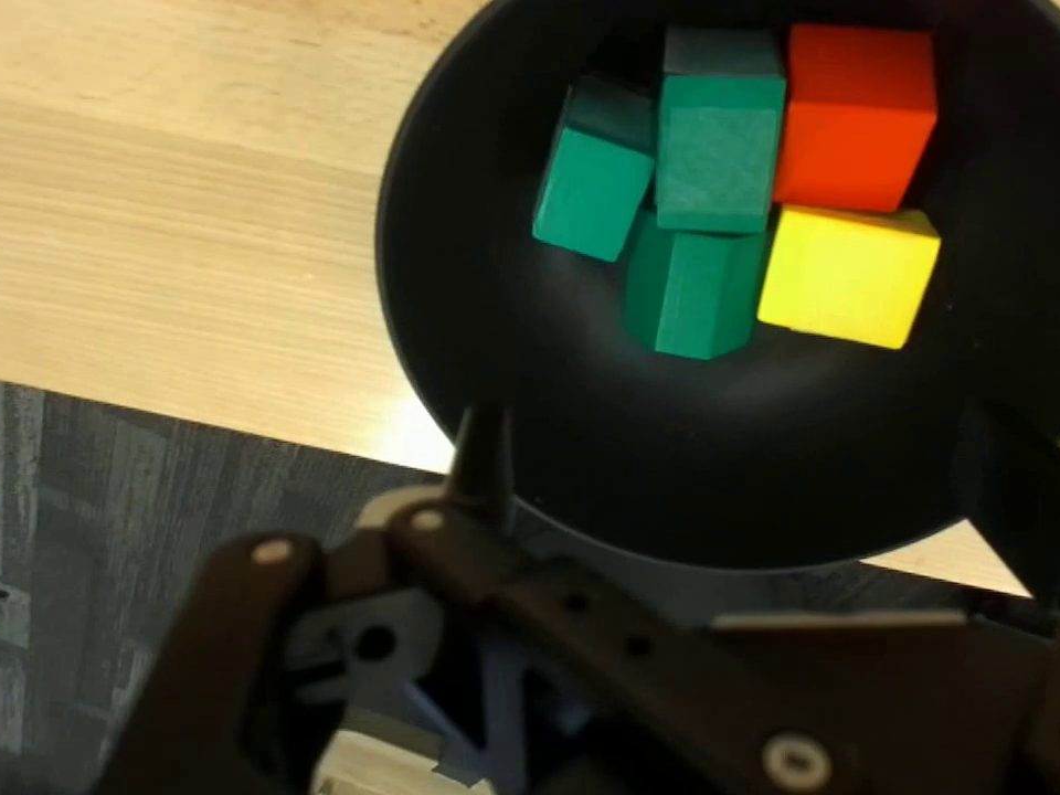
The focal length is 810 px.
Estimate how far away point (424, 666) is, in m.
0.12
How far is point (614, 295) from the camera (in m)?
0.26
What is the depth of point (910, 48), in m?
0.19
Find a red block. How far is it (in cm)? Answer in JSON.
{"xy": [858, 122], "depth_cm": 18.6}
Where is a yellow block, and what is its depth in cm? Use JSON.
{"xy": [849, 276], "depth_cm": 20.8}
